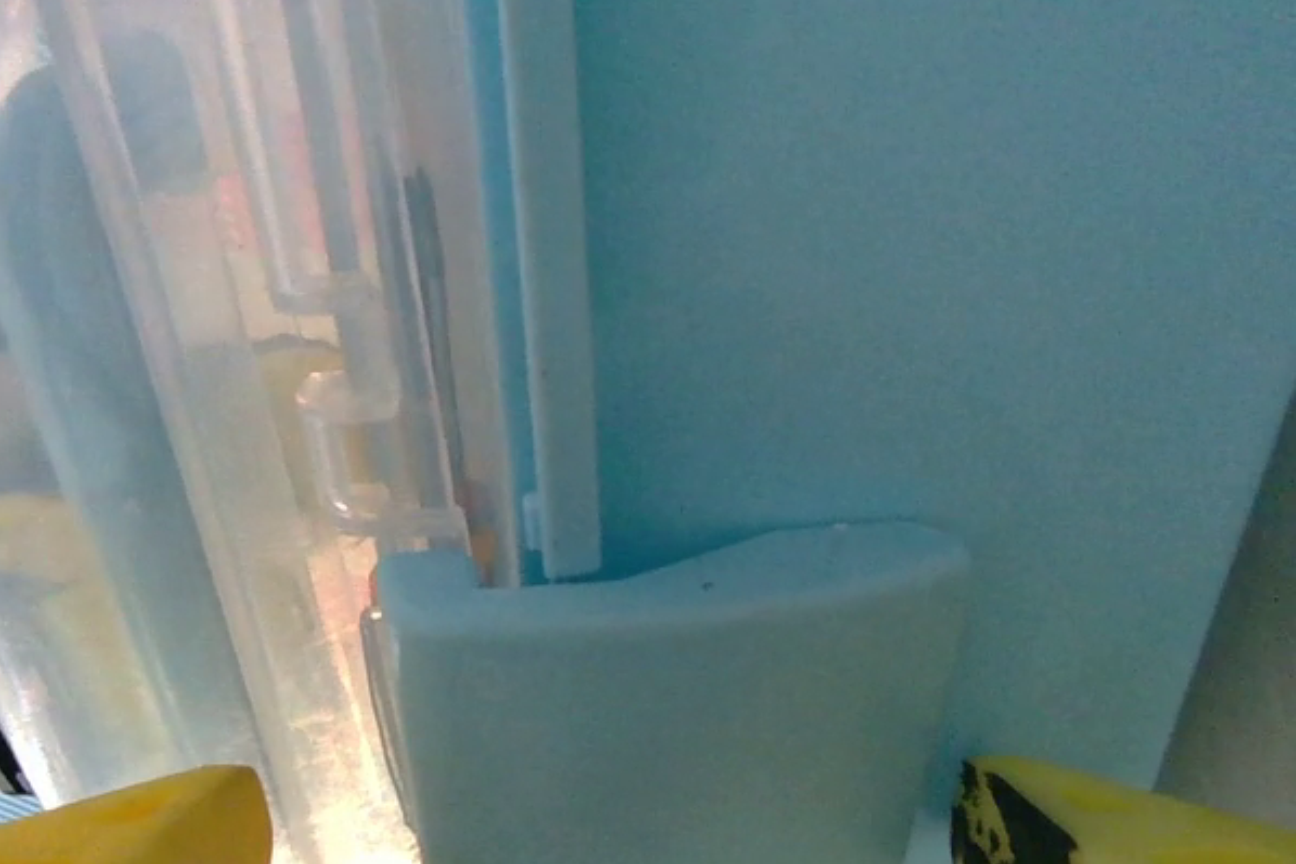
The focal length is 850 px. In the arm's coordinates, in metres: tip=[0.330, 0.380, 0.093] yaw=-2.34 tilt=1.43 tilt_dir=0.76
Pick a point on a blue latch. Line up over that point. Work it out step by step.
Blue latch: at (668, 761)
Spot straight below the gripper: (1235, 726)
Gap right in the image ~ 0.011 m, ignoring height (the point only appears left of the landing spot because of the viewpoint)
Gap up in the image ~ 0.015 m, ignoring height (the point only appears below the landing spot because of the viewpoint)
Image right, in the arm's axes = (cos(yaw), sin(yaw)) = (cos(-2.34), sin(-2.34)) = (-0.696, -0.718)
Image up, in the arm's axes = (-sin(yaw), cos(yaw)) = (0.718, -0.696)
Move = gap right * image right + gap up * image up = 0.011 * (-0.696, -0.718) + 0.015 * (0.718, -0.696) = (0.003, -0.018) m
Target = tip + move = (0.330, 0.380) + (0.003, -0.018) = (0.333, 0.362) m
Length of the move = sqrt(0.003**2 + (-0.018)**2) = 0.018 m
Lined up before the move (within 0.02 m)? 0.018 < 0.02, so yes
